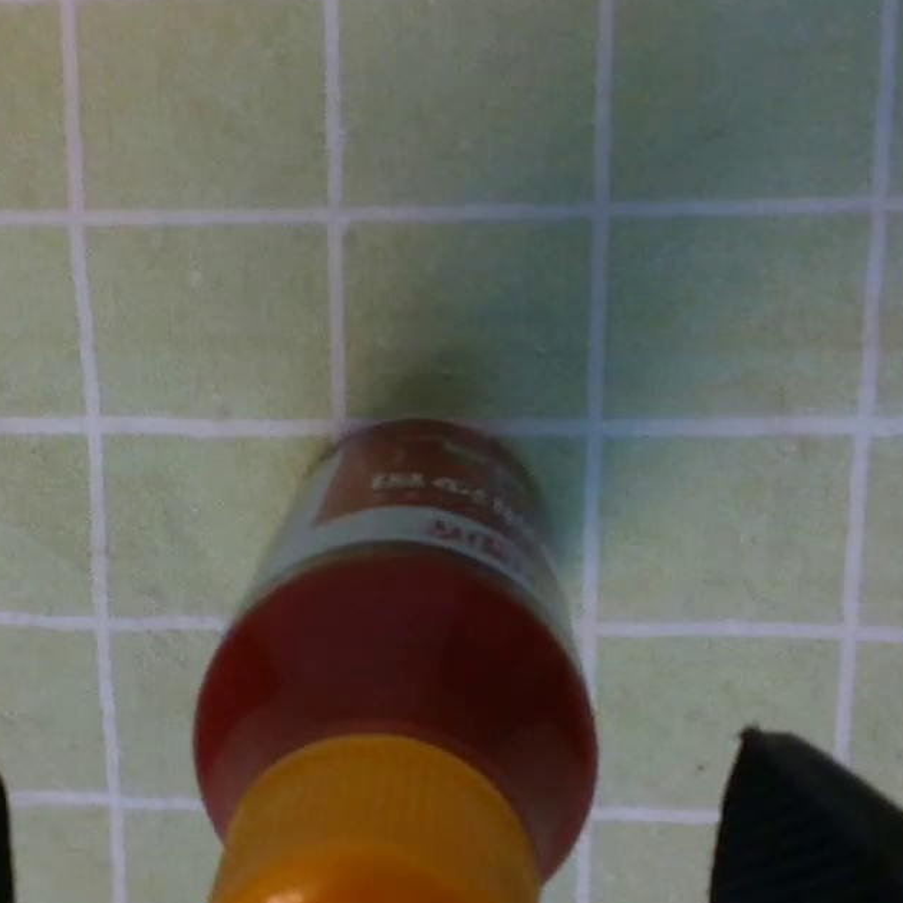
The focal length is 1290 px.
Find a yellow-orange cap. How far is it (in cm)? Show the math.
Pixel: (375, 885)
Endpoints: (218, 869), (537, 869)
Span in the image = 537 - 218 = 319 px
Physical span ≈ 3.0 cm
Distance from the camera = focal length * physical span / span in the image = 1290 * 3.0 / 319 = 12.1 cm
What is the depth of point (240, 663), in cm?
15.5
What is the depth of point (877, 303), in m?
0.235
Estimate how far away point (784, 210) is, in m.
0.233
